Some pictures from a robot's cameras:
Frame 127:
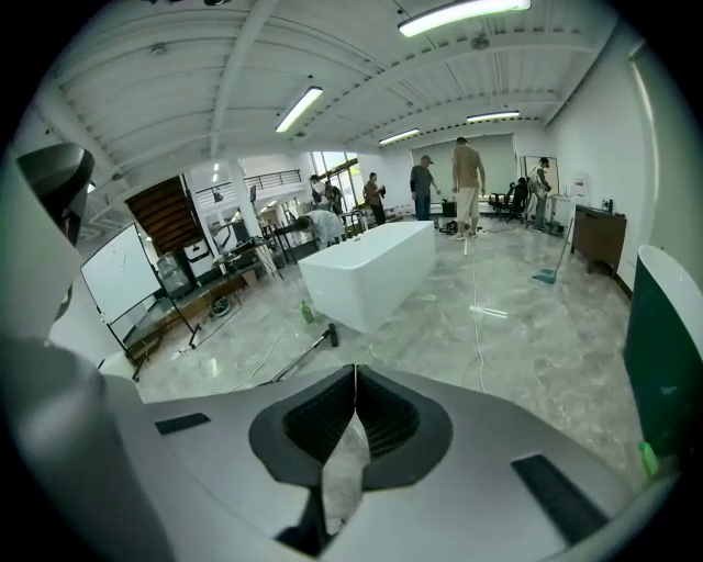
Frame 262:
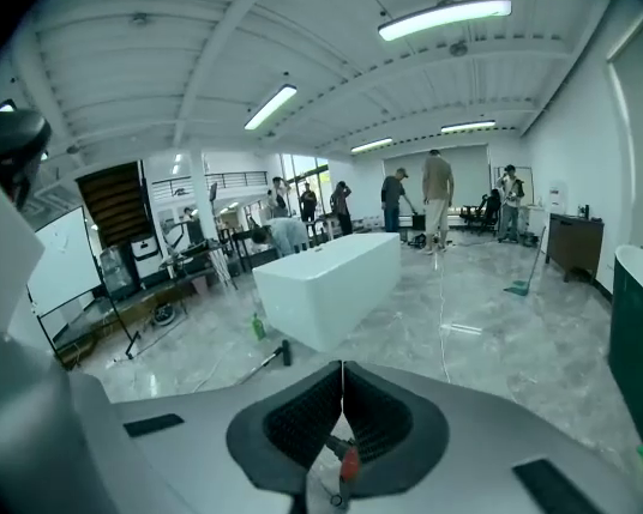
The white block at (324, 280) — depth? 1.10 meters
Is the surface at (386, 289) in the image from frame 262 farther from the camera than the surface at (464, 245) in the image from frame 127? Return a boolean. false
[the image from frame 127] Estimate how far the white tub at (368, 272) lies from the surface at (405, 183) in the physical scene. 5.64 meters
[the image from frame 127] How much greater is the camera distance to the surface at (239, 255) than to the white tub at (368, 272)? 1.12 meters
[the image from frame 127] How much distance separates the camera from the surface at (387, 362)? 1.02 meters
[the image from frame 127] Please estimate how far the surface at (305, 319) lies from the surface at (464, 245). 2.69 meters
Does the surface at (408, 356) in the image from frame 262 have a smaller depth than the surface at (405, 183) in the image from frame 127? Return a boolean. true
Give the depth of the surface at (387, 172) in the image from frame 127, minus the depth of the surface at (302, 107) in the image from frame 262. 2.58 meters
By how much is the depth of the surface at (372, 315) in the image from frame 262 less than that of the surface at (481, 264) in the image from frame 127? 0.32 meters
